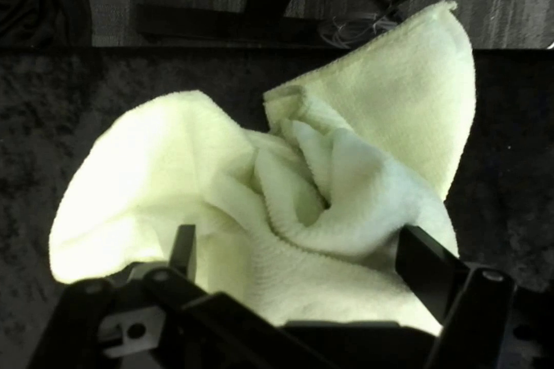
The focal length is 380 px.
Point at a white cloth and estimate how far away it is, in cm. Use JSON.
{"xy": [299, 198], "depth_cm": 16.3}
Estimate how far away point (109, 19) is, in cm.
94.2
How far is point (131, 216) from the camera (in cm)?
20.1
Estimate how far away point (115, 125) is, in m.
0.189
